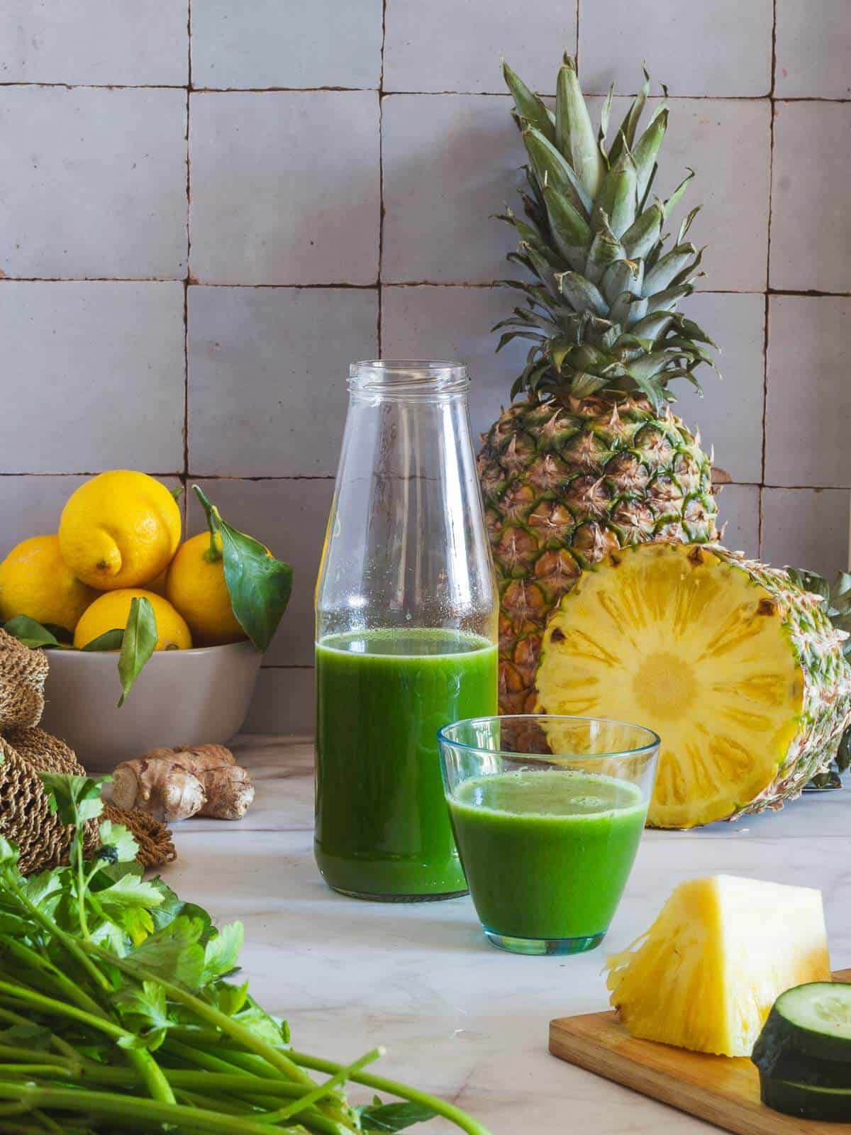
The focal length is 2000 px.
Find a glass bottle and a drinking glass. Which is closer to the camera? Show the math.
Glass bottle: pixel (401, 633), depth ≈ 89.6 cm
Drinking glass: pixel (547, 823), depth ≈ 81.1 cm
Compare the depths: 81.1 < 89.6
Closer: drinking glass
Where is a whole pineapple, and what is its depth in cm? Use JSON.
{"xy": [588, 370], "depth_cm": 110.3}
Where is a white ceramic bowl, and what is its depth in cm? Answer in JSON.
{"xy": [151, 701], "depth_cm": 106.5}
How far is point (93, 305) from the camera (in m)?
1.175
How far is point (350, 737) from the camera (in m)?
0.888
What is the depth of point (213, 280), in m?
1.176
